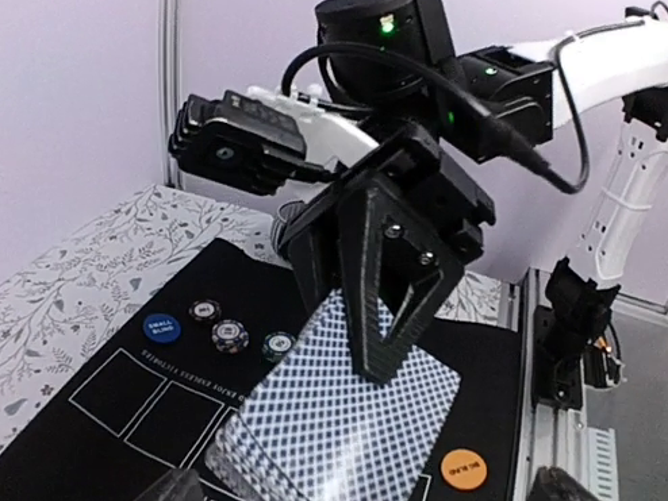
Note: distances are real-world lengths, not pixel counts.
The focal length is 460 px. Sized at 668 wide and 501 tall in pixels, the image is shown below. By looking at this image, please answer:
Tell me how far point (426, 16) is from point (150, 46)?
71.0 cm

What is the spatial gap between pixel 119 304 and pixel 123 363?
125 mm

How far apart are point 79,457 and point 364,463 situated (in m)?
0.386

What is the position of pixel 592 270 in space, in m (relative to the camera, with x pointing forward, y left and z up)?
(0.464, -0.292, -0.022)

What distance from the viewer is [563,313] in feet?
1.693

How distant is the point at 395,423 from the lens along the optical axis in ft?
0.506

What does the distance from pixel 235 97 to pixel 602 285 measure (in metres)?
0.457

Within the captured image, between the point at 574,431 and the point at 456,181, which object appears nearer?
the point at 456,181

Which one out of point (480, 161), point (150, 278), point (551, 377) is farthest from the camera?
point (150, 278)

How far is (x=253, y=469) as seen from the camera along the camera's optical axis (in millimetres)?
118

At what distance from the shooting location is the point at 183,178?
93.5 cm

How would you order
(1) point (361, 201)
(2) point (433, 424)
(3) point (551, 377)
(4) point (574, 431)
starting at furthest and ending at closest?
(3) point (551, 377) > (4) point (574, 431) > (1) point (361, 201) > (2) point (433, 424)

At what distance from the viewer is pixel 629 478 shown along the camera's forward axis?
407 mm

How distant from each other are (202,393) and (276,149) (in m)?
0.378

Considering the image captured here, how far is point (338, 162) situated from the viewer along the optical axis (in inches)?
8.45

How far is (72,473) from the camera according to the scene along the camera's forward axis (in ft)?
1.198

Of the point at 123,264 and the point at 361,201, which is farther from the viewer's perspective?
the point at 123,264

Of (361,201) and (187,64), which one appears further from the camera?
(187,64)

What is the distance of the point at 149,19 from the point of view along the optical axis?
73.2 cm

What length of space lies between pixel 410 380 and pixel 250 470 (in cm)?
7.8

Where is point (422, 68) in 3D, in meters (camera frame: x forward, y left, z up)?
(0.234, -0.047, 0.100)

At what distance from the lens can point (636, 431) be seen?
0.465 meters

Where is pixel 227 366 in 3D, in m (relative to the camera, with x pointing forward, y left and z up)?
(0.519, 0.125, -0.135)
